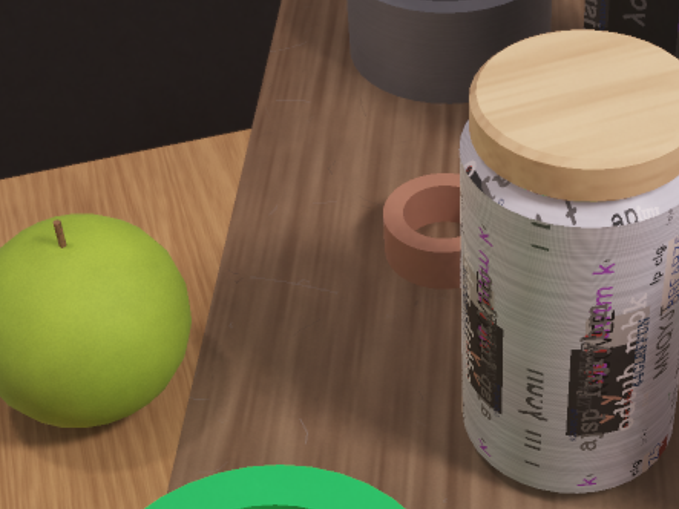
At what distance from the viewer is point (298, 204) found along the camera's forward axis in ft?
1.914

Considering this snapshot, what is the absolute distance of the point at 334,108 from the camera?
0.632 meters

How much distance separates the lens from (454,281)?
53.7 centimetres

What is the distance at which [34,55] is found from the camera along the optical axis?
95.4cm

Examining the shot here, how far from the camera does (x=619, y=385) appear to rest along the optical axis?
42.4 cm

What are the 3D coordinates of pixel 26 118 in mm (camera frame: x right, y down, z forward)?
(-217, -94, 985)

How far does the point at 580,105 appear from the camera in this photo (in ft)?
1.273

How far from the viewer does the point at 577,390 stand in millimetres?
423

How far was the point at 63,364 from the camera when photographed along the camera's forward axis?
1.497 ft

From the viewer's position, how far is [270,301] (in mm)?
541
